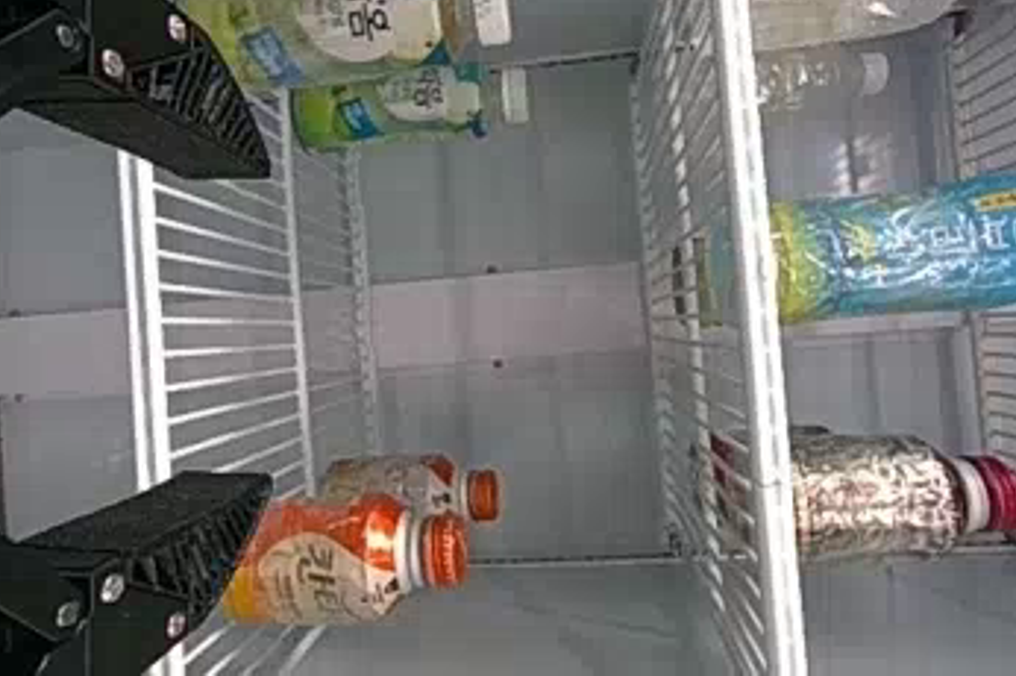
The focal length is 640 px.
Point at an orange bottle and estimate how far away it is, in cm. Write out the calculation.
Pixel: (336, 559)
Edges: (340, 502), (348, 622)
Size in pixels = sqrt((348 - 340)^2 + (622 - 502)^2) = 120 px
Actual size ≈ 6.2 cm
Depth = focal length * actual size / size in pixels = 640 * 6.2 / 120 = 33.1 cm
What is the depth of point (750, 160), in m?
0.265
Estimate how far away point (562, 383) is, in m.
0.618
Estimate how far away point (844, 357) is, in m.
0.596
